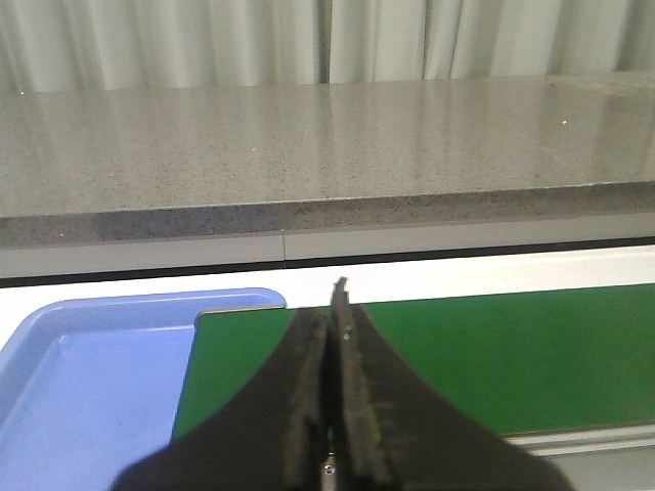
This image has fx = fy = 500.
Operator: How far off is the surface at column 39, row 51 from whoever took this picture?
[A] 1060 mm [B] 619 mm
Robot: [A]
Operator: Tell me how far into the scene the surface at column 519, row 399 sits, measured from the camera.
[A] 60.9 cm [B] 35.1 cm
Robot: [B]
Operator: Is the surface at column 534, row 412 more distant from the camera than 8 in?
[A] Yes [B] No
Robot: [A]
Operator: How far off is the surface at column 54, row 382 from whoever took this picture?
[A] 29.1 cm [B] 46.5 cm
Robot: [B]
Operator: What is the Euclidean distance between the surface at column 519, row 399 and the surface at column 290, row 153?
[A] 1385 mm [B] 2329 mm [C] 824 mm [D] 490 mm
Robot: [D]
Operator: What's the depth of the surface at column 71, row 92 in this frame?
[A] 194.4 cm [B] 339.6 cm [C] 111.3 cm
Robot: [C]
